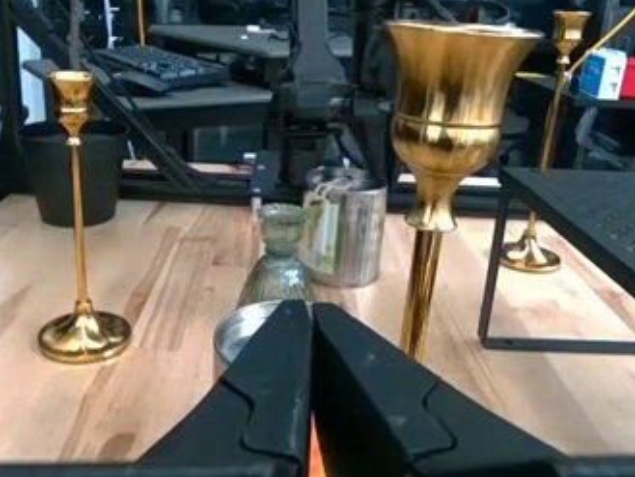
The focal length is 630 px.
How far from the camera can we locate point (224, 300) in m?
0.535

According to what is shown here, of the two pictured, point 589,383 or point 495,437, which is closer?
point 495,437

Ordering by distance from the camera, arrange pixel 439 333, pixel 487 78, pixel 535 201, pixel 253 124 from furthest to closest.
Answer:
pixel 253 124, pixel 439 333, pixel 535 201, pixel 487 78

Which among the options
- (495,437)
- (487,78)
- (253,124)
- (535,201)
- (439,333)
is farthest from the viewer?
(253,124)

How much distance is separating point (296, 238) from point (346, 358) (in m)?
0.400

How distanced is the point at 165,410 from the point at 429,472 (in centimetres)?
36.0

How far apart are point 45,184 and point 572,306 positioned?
21.10 inches

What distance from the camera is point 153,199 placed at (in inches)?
30.33

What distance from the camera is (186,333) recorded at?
47.8cm

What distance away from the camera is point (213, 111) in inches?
44.75

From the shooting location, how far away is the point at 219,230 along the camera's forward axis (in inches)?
26.97

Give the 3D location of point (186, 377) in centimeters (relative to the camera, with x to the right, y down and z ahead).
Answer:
(-9.1, 9.5, 42.4)

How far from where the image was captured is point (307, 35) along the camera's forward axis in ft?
2.265

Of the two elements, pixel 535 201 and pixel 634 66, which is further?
pixel 634 66

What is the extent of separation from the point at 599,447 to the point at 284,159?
474 mm

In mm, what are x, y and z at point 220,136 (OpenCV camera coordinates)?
(-189, -198, 1196)

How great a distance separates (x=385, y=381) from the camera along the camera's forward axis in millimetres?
75

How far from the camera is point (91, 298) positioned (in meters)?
0.518

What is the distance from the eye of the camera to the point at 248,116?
3.873 ft

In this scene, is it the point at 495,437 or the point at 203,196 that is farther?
the point at 203,196

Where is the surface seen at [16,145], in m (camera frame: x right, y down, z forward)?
(-0.369, -0.113, 0.730)

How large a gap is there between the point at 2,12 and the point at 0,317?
382 millimetres

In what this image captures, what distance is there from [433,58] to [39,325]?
388 millimetres
